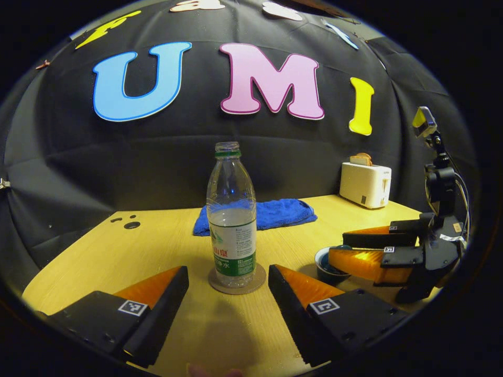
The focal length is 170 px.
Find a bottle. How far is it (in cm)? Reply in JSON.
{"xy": [230, 194], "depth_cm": 16.6}
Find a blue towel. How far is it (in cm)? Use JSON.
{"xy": [286, 212], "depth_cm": 44.0}
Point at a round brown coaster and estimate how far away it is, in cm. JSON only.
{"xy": [256, 283], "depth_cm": 21.1}
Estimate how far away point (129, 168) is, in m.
0.445
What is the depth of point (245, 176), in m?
0.173
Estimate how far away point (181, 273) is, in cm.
13.0
